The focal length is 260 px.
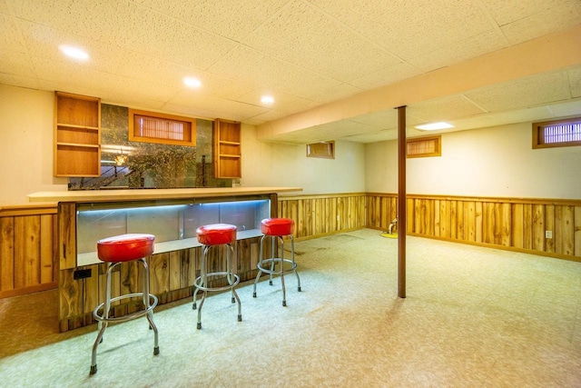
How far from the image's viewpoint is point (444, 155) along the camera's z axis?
551 cm

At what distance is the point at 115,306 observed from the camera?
94.3 inches

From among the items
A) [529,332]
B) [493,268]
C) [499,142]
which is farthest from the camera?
[499,142]

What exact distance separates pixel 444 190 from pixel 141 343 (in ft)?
19.0

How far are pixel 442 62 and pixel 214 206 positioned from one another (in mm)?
2862

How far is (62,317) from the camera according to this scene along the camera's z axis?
2.17m

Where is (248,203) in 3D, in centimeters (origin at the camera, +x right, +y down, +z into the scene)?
(-58, 14, 360)

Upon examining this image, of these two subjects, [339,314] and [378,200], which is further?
[378,200]

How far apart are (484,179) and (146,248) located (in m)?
5.69

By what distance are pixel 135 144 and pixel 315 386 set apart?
12.2ft

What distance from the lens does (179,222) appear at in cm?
303

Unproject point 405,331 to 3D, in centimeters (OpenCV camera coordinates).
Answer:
(97, 116, 221)

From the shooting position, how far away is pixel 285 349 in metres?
1.97

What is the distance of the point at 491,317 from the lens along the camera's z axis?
2.42 m

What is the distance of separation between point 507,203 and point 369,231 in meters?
2.81

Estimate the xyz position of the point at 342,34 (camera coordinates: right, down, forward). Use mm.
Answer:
(402, -1224, 2016)

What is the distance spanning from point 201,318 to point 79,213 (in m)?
1.47

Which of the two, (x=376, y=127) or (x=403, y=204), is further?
(x=376, y=127)

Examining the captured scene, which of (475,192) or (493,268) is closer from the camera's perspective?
(493,268)

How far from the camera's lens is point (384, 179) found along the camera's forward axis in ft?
22.0

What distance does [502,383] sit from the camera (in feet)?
5.35

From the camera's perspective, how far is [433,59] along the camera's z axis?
7.86 feet

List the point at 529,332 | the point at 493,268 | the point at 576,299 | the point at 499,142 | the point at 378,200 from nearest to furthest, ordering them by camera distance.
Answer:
the point at 529,332 < the point at 576,299 < the point at 493,268 < the point at 499,142 < the point at 378,200
